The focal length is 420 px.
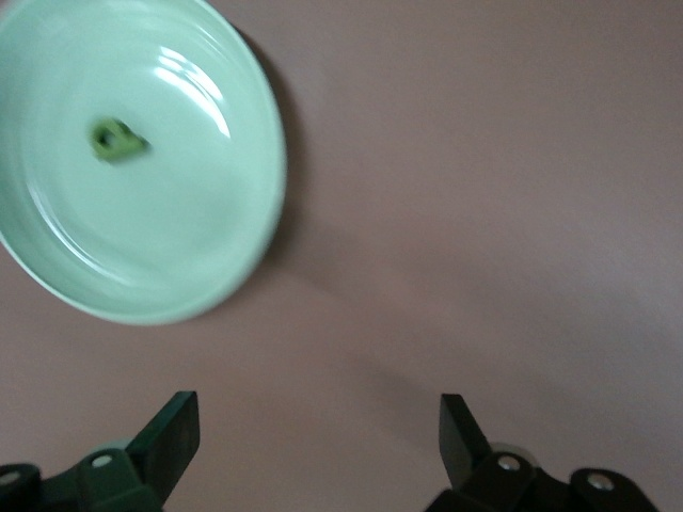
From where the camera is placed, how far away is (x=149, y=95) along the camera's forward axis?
248 millimetres

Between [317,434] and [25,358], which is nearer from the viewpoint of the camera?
[317,434]

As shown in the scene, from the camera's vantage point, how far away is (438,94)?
0.755ft

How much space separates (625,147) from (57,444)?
16.98 inches

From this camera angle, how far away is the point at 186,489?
303mm

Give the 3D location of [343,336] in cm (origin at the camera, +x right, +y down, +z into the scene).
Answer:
(-0.1, 4.8, 26.4)

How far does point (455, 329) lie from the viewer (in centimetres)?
25.4

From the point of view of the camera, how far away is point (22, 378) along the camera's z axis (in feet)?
0.999

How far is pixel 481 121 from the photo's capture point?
0.230m

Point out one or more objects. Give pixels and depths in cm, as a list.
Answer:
- green plate (213, 245): 25.9 cm

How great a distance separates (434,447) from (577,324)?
0.119 metres

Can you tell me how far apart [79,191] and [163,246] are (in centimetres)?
6.6

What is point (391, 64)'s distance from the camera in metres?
0.231

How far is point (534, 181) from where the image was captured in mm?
232

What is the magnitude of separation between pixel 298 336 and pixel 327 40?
17.9 cm

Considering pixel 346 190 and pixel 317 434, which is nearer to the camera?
pixel 346 190

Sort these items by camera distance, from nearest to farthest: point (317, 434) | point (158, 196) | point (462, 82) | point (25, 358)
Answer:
point (462, 82), point (158, 196), point (317, 434), point (25, 358)

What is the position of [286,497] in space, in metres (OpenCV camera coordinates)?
(-0.042, 0.169, 0.292)
